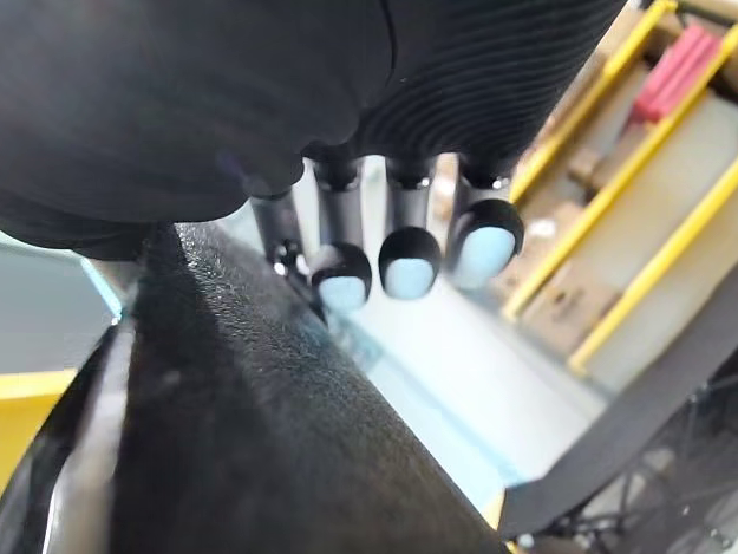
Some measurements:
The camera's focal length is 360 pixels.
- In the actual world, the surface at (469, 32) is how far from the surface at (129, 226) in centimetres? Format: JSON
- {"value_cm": 8.4}
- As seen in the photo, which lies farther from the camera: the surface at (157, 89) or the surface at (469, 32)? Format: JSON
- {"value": "surface at (469, 32)"}
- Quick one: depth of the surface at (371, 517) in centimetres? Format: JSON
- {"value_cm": 6.5}
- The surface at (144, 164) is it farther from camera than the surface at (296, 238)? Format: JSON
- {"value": false}
